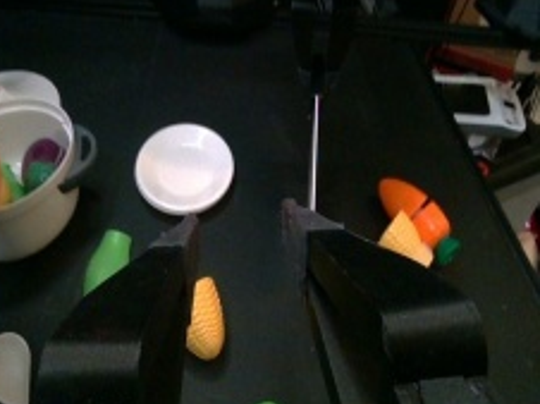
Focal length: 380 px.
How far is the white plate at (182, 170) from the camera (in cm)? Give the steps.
Real size ≈ 9.9 cm
Opposite edges: (137, 169), (232, 169)
Size in pixels = 232 − 137 = 95 px
Distance = focal length × real size ÷ size in pixels = 380 × 9.9 ÷ 95 = 39.6 cm
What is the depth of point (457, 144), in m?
0.449
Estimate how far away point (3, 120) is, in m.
0.381
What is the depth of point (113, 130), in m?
0.438
